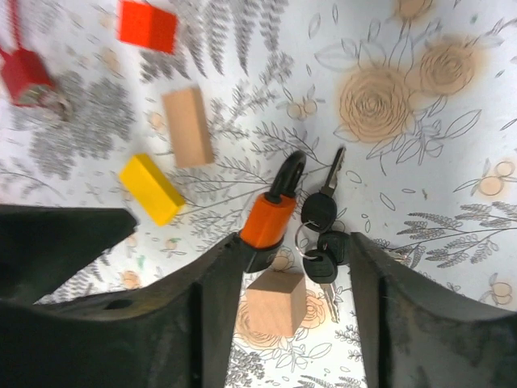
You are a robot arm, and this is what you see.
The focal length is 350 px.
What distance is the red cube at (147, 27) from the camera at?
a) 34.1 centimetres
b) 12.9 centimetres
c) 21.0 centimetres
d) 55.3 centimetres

c

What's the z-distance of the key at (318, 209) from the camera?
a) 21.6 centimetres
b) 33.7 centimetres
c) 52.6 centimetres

a

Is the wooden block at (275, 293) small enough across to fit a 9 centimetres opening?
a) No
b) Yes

b

